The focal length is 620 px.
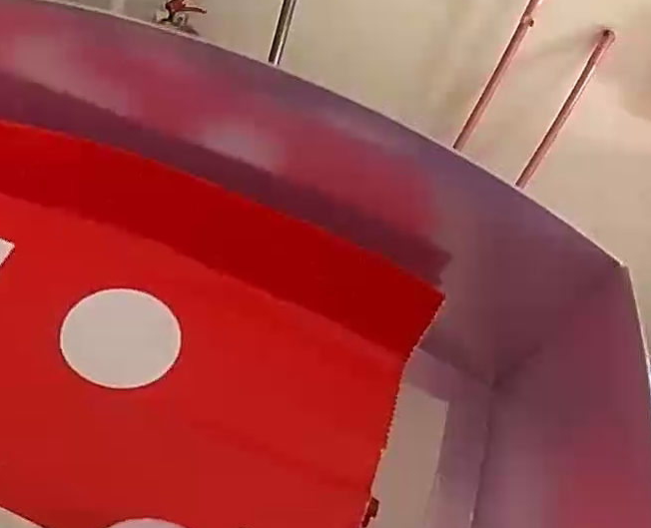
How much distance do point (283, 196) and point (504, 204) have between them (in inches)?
2.35

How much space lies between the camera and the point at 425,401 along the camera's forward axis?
18.5 centimetres

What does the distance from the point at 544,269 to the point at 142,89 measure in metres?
0.117

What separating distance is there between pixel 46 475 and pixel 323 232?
0.313 ft

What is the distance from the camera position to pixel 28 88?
0.530 feet

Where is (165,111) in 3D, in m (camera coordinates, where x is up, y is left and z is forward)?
(0.043, 0.041, 0.161)

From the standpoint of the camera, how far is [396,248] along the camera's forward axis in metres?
0.172

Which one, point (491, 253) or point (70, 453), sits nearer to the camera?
point (70, 453)

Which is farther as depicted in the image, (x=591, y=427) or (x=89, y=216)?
(x=89, y=216)

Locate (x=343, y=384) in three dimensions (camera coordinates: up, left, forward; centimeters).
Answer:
(-3.3, -0.5, 16.8)

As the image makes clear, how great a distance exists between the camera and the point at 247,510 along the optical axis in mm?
135

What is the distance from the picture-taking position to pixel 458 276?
0.566 feet

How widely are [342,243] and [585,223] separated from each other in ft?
4.178

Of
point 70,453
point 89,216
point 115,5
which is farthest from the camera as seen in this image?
point 115,5

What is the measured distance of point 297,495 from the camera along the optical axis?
0.142m

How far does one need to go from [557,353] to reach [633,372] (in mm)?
36

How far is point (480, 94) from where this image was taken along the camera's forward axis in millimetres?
1200

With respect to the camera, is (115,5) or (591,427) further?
(115,5)

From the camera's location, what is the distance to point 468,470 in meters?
0.173

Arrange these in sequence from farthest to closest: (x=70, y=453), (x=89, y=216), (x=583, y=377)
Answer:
(x=89, y=216) → (x=583, y=377) → (x=70, y=453)

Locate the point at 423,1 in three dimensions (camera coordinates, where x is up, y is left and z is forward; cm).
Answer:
(51.7, -21.8, 111.6)

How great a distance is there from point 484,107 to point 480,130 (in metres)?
0.060

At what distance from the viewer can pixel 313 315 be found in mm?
179
